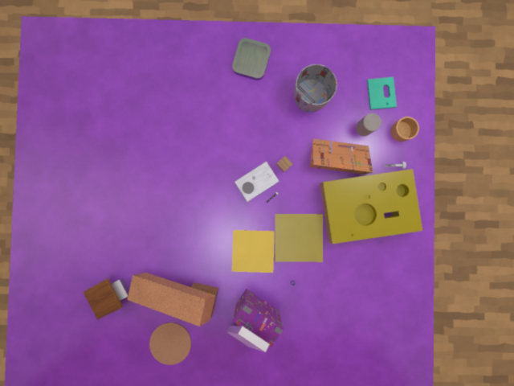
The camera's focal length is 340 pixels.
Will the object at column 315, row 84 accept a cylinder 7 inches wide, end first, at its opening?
No
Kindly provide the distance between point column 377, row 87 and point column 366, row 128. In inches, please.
5
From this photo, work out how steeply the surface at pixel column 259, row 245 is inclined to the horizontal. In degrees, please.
0
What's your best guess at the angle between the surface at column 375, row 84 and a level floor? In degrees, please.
0
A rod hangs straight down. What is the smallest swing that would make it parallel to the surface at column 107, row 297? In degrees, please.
66
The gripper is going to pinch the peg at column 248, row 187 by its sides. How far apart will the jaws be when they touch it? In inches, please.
1
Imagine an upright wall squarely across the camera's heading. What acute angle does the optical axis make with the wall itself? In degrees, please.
2
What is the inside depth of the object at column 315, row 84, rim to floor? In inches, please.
3
